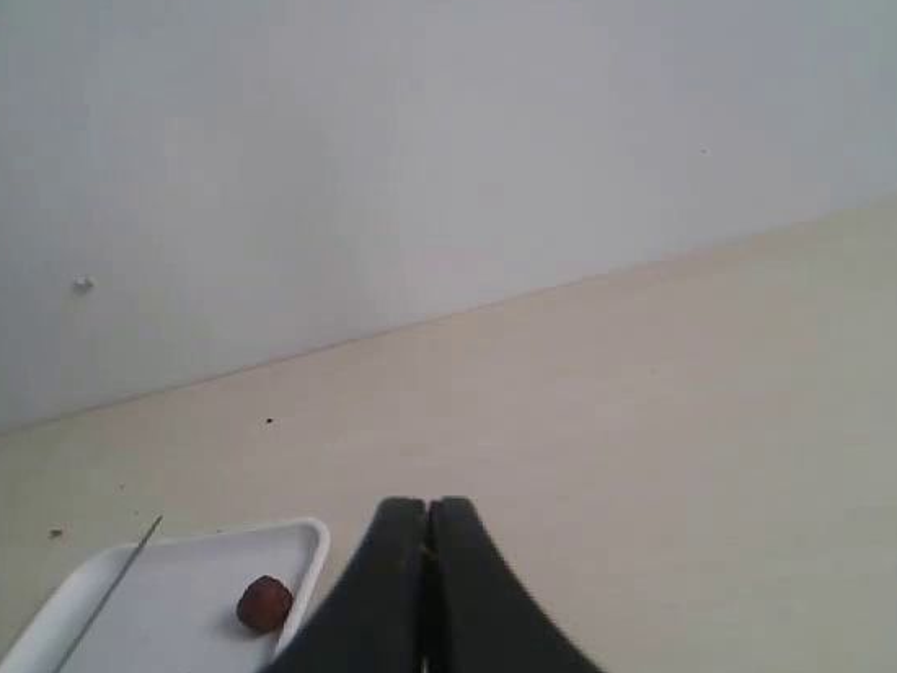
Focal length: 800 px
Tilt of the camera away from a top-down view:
65°
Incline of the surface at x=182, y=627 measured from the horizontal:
0°
